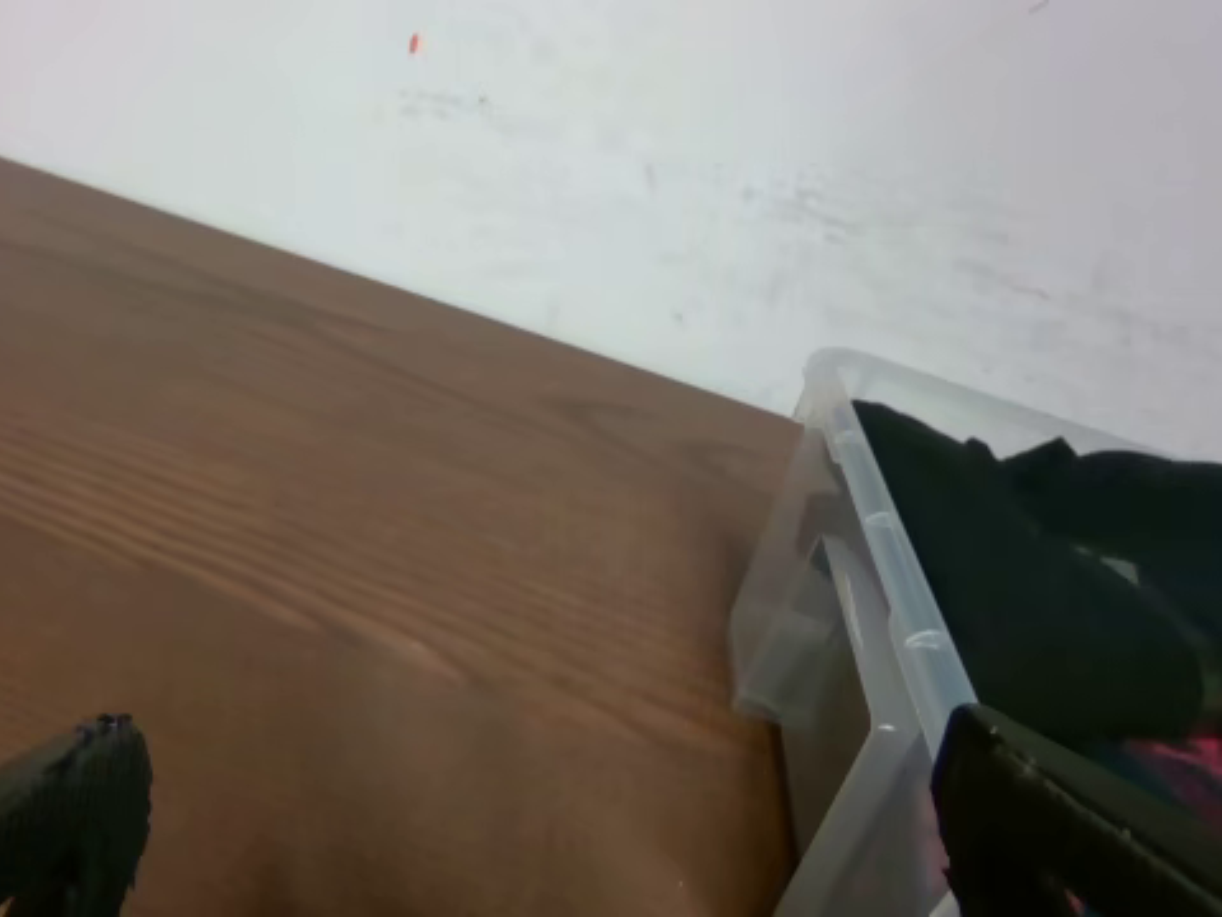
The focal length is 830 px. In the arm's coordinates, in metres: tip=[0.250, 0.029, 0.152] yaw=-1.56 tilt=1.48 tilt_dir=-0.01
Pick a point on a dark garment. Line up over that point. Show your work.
Dark garment: at (1134, 582)
Spot straight below the gripper: below the image
Error right in the image ≈ 0.215 m
Error up in the image ≈ 0.141 m
Image right, in the arm's axes = (cos(yaw), sin(yaw)) = (cos(-1.56), sin(-1.56)) = (0.011, -1.000)
Image up, in the arm's axes = (-sin(yaw), cos(yaw)) = (1.000, 0.011)
Move = error right · image right + error up · image up = 0.215 · (0.011, -1.000) + 0.141 · (1.000, 0.011) = (0.143, -0.213) m
New position = tip + move = (0.250, 0.029) + (0.143, -0.213) = (0.393, -0.184) m
Distance to move = √(0.143² + (-0.213)²) = 0.257 m
Lined up to begin with (within 0.02 m)? 0.257 ≥ 0.02, so no
